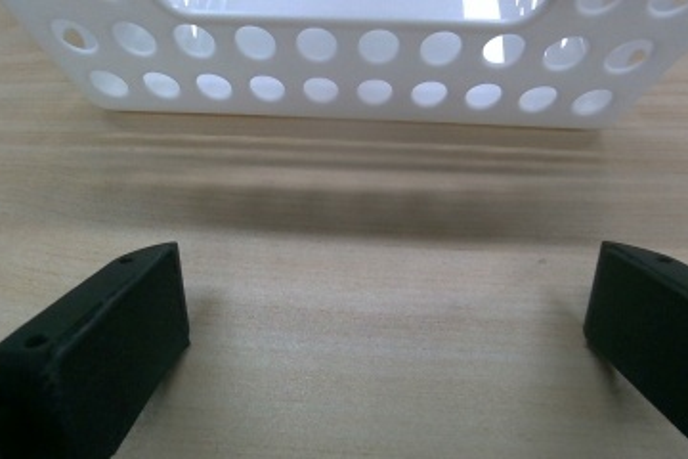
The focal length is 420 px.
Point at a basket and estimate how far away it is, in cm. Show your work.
Pixel: (516, 62)
Opposite edges: (58, 64), (671, 64)
Size in the image = 671 − 58 = 613 px
Real size ≈ 14.8 cm
Distance = focal length × real size / size in the image = 420 × 14.8 / 613 = 10.1 cm
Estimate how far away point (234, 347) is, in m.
0.10
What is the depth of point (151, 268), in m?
0.07
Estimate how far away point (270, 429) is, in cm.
8.8
